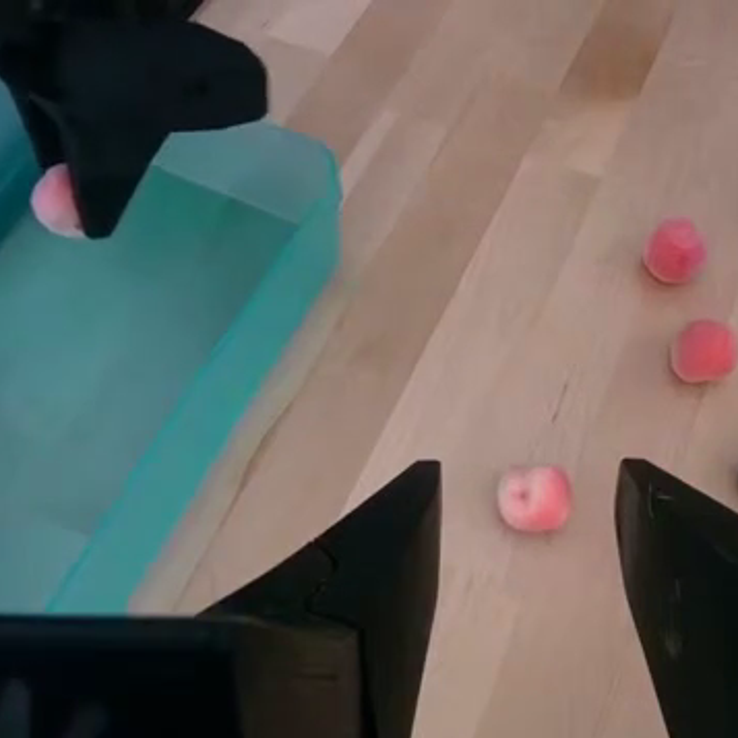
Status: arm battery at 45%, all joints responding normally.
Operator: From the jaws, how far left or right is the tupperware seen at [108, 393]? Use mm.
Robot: It comes to 188 millimetres to the left.
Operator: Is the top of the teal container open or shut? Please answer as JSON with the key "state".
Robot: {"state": "open"}
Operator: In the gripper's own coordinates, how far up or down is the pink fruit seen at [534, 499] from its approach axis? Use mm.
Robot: I'd say 94 millimetres down.
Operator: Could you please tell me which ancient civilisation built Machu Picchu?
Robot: Machu Picchu was built by the Inca civilisation in the fifteenth century.
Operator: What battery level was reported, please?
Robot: 45%
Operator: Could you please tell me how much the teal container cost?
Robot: Sorry, the photo can't show that.
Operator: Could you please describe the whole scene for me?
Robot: A wooden surface with a plank pattern holds several small, round pink objects that look like miniature peaches. A teal, see-through container sits on the left, and a black gripper at the upper left holds another of the pink objects over it. The dark jaws of a second gripper reach in from the bottom of the view, on either side of one of the pink objects.
